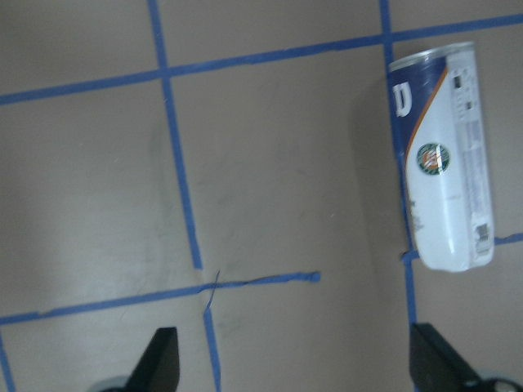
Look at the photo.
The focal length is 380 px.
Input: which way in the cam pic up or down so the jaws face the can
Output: To point straight at the can, the robot's hand shifts in its camera picture up.
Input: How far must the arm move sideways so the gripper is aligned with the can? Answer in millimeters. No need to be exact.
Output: Measured sideways from the fingers, the position of the can is 149 millimetres right.
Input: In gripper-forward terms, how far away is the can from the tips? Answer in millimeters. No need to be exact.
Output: The forward distance from the fingertips along the gripper's axis to the can is 205 millimetres.
